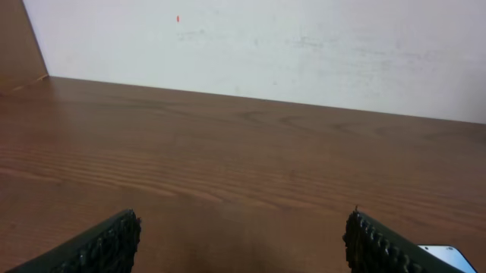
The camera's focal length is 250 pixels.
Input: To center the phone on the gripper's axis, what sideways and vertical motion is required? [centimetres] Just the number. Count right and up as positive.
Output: [23.0, -17.0]
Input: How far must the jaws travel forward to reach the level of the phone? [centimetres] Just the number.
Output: 12.2
